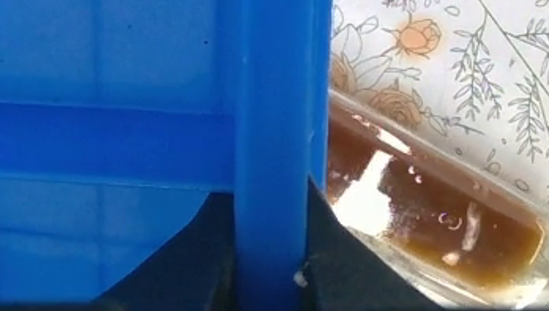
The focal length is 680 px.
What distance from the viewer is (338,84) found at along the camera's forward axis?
32.1cm

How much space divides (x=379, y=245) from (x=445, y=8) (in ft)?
0.389

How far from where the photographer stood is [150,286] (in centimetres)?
8.4

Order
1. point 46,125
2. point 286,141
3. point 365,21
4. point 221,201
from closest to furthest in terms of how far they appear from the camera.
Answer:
point 286,141 → point 221,201 → point 46,125 → point 365,21

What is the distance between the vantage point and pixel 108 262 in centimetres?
20.9

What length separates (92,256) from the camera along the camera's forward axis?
0.688ft

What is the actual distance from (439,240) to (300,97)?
25.2cm

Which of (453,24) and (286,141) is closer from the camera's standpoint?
(286,141)

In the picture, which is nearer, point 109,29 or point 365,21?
point 109,29

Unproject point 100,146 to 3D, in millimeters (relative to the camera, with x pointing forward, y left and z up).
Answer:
(167, 43, 3)

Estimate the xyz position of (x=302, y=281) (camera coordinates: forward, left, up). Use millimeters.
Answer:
(87, -3, -16)

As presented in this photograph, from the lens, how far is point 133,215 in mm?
203

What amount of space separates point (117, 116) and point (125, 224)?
34mm

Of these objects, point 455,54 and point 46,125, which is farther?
point 455,54

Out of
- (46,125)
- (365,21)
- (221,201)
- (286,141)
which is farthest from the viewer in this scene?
(365,21)

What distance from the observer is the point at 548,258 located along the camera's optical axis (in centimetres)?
33.8

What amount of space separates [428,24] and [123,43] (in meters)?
0.173

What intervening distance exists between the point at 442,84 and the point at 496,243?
8.1 centimetres

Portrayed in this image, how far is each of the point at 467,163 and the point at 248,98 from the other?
25.2cm

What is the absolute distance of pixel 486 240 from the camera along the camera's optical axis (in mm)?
329

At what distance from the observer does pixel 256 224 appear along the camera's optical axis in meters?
0.101

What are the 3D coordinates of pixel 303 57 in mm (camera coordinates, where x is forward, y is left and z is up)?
(94, -4, 14)

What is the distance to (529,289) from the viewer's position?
340mm
